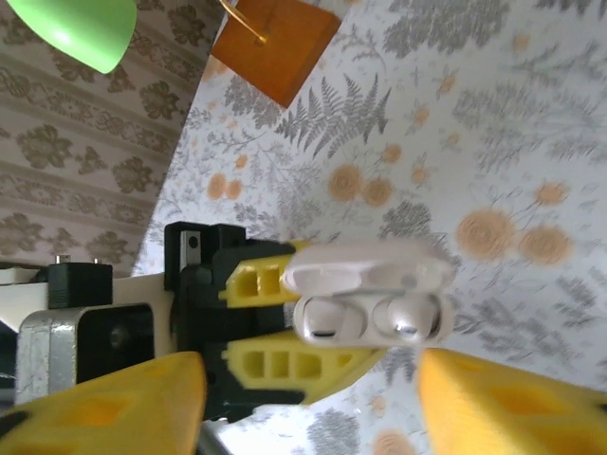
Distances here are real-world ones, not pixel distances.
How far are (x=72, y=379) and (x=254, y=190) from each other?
0.373m

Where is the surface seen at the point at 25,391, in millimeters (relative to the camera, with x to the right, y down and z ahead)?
(-89, 52, 115)

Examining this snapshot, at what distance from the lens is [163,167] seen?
2.280 ft

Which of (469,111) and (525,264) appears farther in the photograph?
(469,111)

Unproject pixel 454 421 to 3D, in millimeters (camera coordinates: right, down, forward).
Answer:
(29, 39, 73)

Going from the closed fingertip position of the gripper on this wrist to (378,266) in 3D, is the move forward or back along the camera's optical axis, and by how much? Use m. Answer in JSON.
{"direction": "forward", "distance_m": 0.032}

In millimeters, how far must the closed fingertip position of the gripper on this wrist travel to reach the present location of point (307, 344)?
55

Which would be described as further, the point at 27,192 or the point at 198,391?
the point at 27,192

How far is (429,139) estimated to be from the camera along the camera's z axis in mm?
337

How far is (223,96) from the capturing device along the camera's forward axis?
0.562 meters

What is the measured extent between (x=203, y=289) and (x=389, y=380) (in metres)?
0.216

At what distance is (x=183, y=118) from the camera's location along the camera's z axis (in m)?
0.696

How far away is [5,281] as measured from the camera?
134mm

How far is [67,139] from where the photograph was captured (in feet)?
1.887

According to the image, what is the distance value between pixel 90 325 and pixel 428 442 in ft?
0.888

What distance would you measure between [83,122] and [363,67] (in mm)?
454

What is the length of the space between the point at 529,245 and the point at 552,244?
0.047ft

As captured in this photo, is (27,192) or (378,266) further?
(27,192)

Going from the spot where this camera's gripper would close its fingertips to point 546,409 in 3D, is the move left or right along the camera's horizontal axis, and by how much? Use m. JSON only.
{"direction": "right", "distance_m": 0.042}

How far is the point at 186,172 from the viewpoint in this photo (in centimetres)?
58.2

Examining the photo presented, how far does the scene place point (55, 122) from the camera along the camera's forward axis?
557 millimetres

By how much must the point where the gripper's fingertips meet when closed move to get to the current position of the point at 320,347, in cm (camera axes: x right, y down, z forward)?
(0.4, 1.1, 5.1)

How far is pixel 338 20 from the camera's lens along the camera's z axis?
43.2 centimetres

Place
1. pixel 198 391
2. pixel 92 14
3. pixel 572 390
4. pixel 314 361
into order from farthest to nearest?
pixel 92 14, pixel 314 361, pixel 198 391, pixel 572 390

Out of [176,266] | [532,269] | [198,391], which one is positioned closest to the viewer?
[198,391]

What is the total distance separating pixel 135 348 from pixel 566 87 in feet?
1.083

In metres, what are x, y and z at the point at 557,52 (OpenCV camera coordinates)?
(0.195, -0.136, 0.284)
